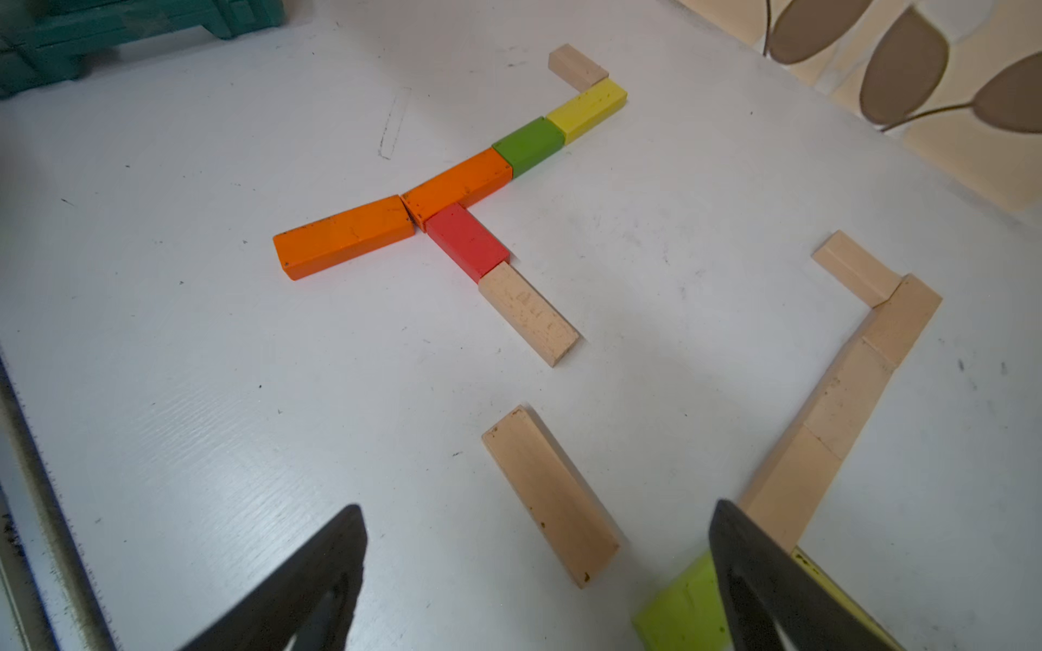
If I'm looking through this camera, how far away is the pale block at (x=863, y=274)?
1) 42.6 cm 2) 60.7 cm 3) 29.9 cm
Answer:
3
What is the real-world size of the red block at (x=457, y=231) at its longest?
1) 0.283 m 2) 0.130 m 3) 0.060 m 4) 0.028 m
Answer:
3
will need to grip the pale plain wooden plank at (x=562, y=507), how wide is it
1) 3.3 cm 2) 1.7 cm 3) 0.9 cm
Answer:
1
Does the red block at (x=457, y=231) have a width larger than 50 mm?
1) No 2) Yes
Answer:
1
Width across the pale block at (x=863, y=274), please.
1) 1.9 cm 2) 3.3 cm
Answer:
2
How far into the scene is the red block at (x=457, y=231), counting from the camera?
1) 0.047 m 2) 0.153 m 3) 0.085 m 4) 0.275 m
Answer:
4
